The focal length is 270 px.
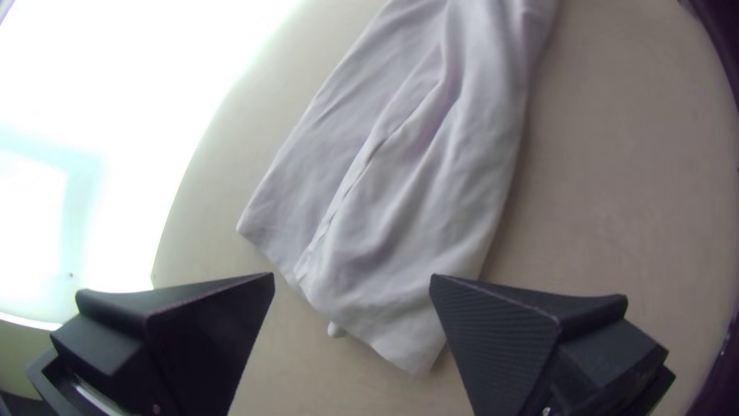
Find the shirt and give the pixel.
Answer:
(432, 178)

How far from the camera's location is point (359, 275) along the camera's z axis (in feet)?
0.610

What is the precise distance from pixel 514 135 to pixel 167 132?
2.028 feet

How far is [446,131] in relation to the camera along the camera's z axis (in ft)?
0.579

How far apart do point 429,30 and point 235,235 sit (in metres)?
0.313

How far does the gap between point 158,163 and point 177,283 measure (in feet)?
0.988

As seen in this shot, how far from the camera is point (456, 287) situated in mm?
86

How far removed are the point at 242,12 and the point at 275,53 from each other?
0.262 metres

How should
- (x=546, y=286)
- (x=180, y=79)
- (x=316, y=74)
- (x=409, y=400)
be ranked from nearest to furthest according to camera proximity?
1. (x=546, y=286)
2. (x=409, y=400)
3. (x=316, y=74)
4. (x=180, y=79)

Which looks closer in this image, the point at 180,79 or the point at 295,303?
the point at 295,303

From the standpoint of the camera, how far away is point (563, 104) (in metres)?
0.143

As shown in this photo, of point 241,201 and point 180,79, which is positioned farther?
point 180,79

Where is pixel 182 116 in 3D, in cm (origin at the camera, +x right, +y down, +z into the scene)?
(-37.4, -21.3, 47.5)

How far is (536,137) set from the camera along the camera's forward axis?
15.3 cm

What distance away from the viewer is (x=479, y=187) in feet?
0.529

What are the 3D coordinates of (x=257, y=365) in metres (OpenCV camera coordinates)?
(-0.099, 0.162, 0.237)

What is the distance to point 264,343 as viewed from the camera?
0.237 m

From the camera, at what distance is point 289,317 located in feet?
0.749
